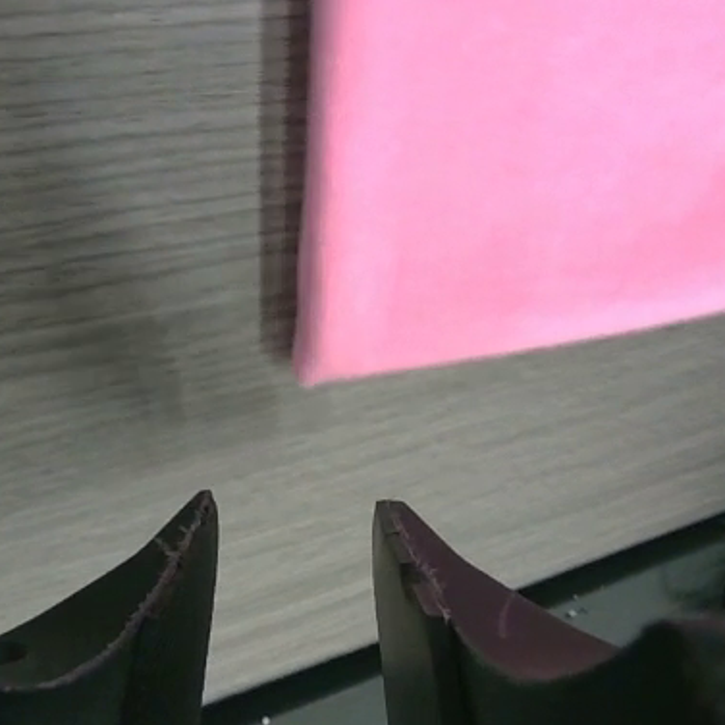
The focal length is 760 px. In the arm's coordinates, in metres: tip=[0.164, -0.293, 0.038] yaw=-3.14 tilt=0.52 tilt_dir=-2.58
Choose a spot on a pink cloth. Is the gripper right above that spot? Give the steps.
Pink cloth: at (569, 147)
Going straight down, the gripper lands at: (250, 445)
Offset right in the picture: about 0.063 m
Offset up in the picture: about 0.061 m
Picture right, in the arm's axes = (cos(yaw), sin(yaw)) = (cos(-3.14), sin(-3.14)) = (-1.000, -0.002)
Picture up, in the arm's axes = (-sin(yaw), cos(yaw)) = (0.002, -1.000)
Move = offset right * picture right + offset up * picture up = 0.063 * (-1.000, -0.002) + 0.061 * (0.002, -1.000) = (-0.063, -0.061) m
New position = tip + move = (0.164, -0.293) + (-0.063, -0.061) = (0.101, -0.354) m
Distance to move = sqrt((-0.063)^2 + (-0.061)^2) = 0.088 m
Lined up (within 0.02 m)? 0.088 >= 0.02, so no
